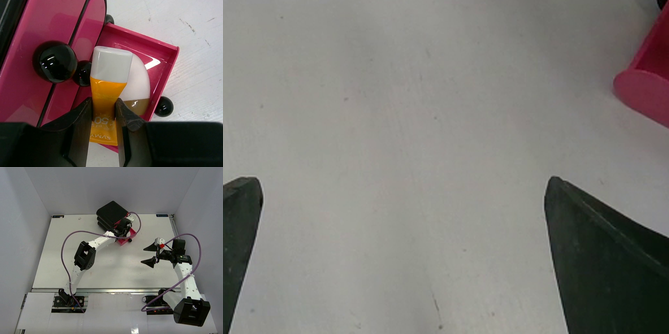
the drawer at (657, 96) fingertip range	28.9 cm
